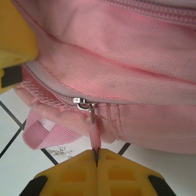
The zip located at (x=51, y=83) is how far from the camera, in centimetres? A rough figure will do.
The zip located at (x=51, y=83) sits about 10 cm away.
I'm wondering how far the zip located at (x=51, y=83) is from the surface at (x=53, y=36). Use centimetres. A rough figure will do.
3 cm
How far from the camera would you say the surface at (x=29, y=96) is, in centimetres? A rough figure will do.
The depth is 12 cm.
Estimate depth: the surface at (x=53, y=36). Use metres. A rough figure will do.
0.10 m.
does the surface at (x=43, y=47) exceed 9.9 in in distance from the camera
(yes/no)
No
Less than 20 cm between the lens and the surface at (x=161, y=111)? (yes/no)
Yes
